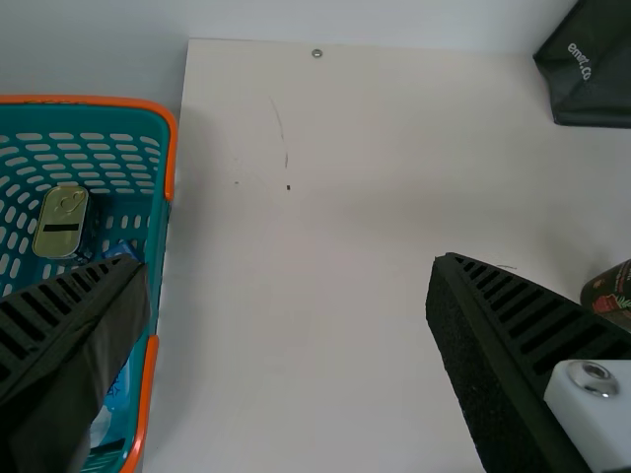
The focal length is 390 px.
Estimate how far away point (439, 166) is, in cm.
46.0
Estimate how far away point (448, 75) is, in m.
0.516
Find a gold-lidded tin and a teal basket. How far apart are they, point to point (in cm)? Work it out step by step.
Gold-lidded tin: pixel (66, 224), depth ≈ 48.6 cm
Teal basket: pixel (105, 145), depth ≈ 45.3 cm
Offset across the image ≈ 11.6 cm
Depth offset = 48.6 − 45.3 = 3.3 cm
Straight-line distance = √(offset across the image² + depth offset²) = √(11.6² + 3.3²) = 12.1 cm
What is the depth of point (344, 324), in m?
0.380
